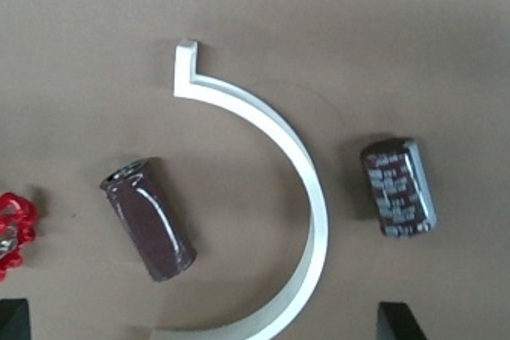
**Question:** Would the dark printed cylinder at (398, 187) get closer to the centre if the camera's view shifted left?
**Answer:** no

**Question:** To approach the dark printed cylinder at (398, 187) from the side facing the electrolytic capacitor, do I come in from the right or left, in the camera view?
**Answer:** left

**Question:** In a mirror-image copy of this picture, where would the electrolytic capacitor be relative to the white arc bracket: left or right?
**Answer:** right

